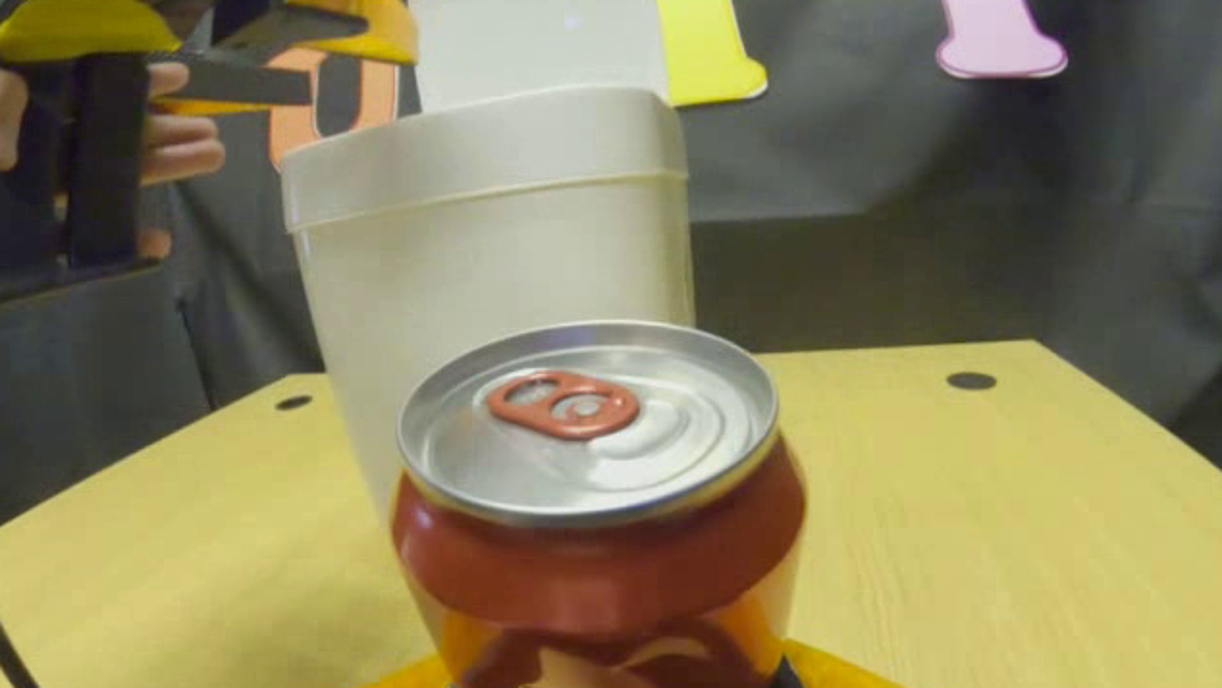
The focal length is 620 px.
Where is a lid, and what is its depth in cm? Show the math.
Position in the image: (588, 423)
Edge pixels: (399, 445), (774, 404)
Size in pixels = √((774 - 399)² + (445 - 404)²) = 377 px
Actual size ≈ 5.5 cm
Depth = focal length × actual size / size in pixels = 620 × 5.5 / 377 = 9.0 cm
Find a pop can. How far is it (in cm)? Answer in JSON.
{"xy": [596, 525], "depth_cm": 7.2}
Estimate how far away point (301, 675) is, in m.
0.265
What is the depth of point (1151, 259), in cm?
54.3
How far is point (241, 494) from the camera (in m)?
0.496
